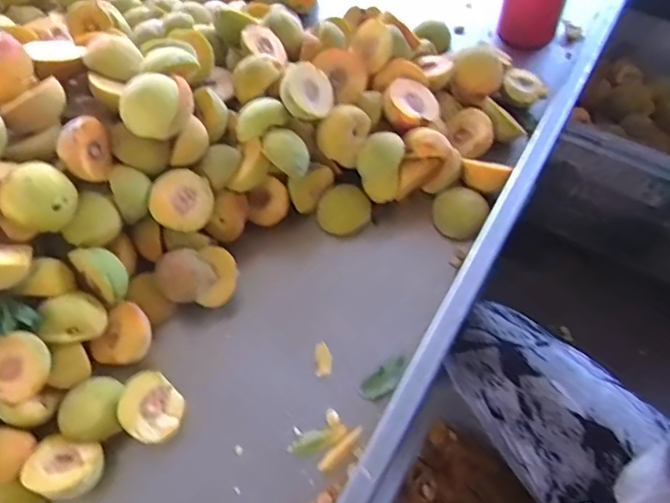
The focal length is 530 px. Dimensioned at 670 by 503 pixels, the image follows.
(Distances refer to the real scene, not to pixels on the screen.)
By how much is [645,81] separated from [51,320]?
1094mm

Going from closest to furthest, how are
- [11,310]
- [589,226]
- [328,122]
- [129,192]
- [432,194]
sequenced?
[11,310], [129,192], [328,122], [432,194], [589,226]

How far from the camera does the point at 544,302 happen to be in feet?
3.159

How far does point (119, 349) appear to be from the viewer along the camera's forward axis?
1.643 feet

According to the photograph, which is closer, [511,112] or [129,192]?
[129,192]

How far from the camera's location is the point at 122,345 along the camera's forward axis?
502 mm

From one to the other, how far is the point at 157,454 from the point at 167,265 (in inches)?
7.10

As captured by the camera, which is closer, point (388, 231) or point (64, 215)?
point (64, 215)

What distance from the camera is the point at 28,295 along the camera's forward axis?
46.6cm

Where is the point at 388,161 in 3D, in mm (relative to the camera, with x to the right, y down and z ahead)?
(58, -97, 568)

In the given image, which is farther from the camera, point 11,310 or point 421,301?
point 421,301

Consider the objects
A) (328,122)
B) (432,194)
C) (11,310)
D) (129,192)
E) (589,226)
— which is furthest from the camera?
(589,226)

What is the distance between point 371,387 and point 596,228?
0.695 metres

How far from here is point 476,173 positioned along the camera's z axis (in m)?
0.599

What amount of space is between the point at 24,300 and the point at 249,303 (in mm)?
207

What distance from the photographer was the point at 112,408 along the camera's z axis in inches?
18.24

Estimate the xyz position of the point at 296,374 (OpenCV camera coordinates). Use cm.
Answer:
(-3.8, 12.1, 51.7)

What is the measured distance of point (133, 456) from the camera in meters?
0.492

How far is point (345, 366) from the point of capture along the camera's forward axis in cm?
51.9

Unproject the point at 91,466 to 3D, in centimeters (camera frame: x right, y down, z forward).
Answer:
(-20.7, 18.2, 44.5)

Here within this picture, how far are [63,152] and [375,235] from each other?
0.328m

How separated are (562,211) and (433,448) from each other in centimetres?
54.9

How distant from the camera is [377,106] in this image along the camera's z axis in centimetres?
58.0
